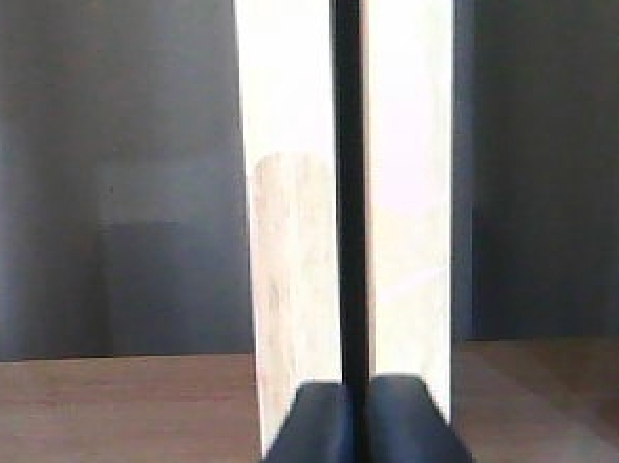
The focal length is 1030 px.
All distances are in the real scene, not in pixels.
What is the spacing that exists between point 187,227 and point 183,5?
0.424 feet

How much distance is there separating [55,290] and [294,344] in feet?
1.667

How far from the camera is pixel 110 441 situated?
18.61 inches

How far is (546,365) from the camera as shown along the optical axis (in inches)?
20.62

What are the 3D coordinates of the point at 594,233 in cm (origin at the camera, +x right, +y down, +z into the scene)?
(16.4, 0.1, 58.9)

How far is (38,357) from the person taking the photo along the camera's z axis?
627mm

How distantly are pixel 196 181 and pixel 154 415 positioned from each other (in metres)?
0.164

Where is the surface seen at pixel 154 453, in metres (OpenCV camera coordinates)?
(-0.067, 0.097, 0.460)

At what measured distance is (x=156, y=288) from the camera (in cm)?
62.3

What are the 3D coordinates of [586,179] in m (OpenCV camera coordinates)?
(0.158, -0.030, 0.582)

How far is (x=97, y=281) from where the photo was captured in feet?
2.041

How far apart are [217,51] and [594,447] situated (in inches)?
11.73

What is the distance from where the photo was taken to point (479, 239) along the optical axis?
596mm

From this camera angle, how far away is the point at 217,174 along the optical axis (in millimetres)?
606

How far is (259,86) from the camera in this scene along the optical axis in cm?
13.9

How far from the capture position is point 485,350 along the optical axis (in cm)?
54.7

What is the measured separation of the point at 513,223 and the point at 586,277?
0.054 metres

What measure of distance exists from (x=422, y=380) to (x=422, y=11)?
55 millimetres
